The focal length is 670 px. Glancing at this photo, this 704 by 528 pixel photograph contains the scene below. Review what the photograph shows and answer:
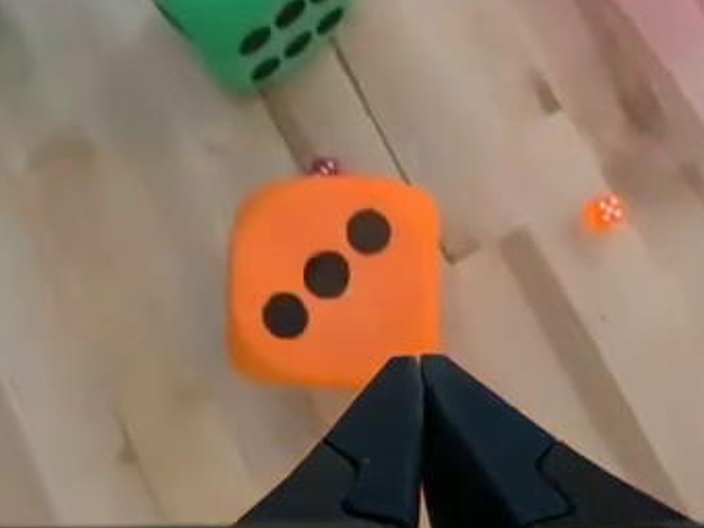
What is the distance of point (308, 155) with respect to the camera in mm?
337

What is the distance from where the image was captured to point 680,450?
308 millimetres

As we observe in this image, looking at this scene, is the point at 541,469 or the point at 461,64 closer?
the point at 541,469

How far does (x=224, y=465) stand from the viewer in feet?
1.041

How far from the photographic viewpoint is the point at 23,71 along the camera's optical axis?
0.351 meters

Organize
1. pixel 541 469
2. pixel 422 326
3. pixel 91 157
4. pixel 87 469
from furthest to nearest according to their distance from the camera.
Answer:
pixel 91 157 > pixel 87 469 > pixel 422 326 > pixel 541 469

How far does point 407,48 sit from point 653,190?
0.461ft

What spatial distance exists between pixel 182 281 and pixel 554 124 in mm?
198

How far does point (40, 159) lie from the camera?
344mm

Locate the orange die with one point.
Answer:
(333, 283)

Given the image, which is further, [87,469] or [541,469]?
[87,469]

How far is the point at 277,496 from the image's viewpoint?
0.206 feet

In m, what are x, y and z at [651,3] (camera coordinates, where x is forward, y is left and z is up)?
(0.340, -0.152, 0.132)

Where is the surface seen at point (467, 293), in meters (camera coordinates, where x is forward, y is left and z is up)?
(0.323, -0.056, -0.014)

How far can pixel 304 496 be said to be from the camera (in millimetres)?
63

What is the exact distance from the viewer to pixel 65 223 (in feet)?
1.110

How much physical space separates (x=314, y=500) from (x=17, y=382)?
1.023 feet

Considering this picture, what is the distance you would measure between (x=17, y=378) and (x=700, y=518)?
0.330 m
